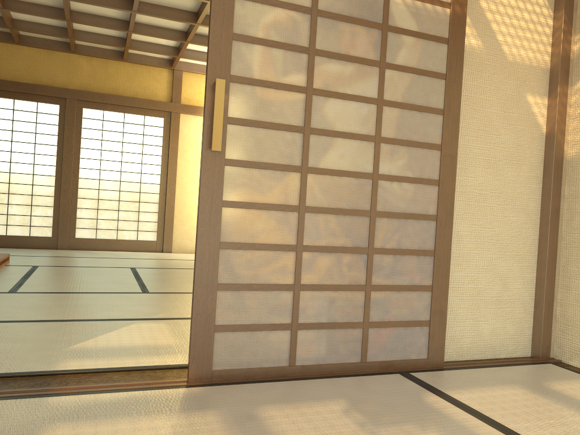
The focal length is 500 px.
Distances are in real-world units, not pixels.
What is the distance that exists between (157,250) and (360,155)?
6.09m

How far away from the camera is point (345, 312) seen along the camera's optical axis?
7.87ft

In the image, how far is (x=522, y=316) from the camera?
293 cm

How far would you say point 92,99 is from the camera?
7464 mm

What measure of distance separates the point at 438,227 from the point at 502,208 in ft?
1.77

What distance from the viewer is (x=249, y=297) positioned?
2225mm

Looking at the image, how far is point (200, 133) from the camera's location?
813cm

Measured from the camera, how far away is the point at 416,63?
8.20ft

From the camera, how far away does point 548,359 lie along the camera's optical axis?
2890mm

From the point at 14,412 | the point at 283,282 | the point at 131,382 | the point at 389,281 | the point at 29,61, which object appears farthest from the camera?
the point at 29,61

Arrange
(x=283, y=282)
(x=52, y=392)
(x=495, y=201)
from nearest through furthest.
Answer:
1. (x=52, y=392)
2. (x=283, y=282)
3. (x=495, y=201)

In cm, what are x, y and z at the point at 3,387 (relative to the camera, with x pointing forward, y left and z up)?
(198, 113, -67)

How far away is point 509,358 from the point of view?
9.45 ft

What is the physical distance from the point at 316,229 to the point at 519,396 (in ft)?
3.80

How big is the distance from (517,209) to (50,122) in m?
6.69

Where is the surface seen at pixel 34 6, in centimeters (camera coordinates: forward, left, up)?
(593, 302, 249)

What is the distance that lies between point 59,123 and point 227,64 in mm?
6125

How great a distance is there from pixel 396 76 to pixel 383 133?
11.5 inches

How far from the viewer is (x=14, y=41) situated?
7078 mm

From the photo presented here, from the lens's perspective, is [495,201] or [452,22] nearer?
[452,22]

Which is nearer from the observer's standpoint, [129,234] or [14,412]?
[14,412]

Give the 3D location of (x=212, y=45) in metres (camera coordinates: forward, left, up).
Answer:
(2.12, 0.33, 0.73)

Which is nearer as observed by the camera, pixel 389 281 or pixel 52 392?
pixel 52 392
